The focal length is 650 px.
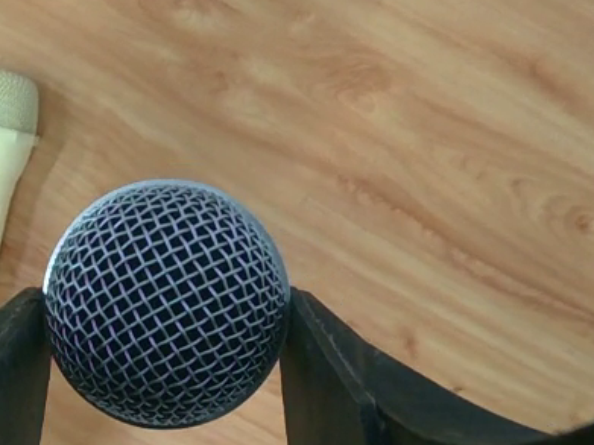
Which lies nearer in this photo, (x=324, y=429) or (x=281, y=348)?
(x=324, y=429)

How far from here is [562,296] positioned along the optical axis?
422mm

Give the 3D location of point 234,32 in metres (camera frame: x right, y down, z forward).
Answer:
(-0.037, -0.109, 0.376)

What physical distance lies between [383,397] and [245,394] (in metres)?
0.046

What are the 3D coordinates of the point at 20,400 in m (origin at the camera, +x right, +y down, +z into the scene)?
(-0.049, 0.032, 0.109)

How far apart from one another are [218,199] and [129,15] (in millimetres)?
265

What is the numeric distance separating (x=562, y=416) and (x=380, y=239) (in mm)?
153

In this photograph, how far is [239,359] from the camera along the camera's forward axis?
0.403 ft

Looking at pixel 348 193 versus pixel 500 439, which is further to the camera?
pixel 348 193

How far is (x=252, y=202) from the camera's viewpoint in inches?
14.97

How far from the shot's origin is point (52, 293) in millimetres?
123

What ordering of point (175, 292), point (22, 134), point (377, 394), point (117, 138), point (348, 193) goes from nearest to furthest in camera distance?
1. point (377, 394)
2. point (175, 292)
3. point (22, 134)
4. point (117, 138)
5. point (348, 193)

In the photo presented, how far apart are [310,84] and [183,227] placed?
10.80 inches

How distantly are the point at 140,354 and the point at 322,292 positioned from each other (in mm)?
278

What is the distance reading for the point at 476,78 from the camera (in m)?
0.408

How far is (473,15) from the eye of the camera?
0.407 meters

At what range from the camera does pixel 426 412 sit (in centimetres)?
8.3

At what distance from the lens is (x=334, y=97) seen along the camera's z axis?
1.279ft

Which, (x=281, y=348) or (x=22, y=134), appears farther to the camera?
(x=22, y=134)

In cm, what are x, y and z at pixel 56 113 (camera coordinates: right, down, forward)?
(-13.7, -6.3, 35.5)

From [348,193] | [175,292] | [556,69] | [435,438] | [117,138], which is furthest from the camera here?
[556,69]

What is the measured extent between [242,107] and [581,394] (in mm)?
263

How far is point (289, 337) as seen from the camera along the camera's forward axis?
12.9 centimetres
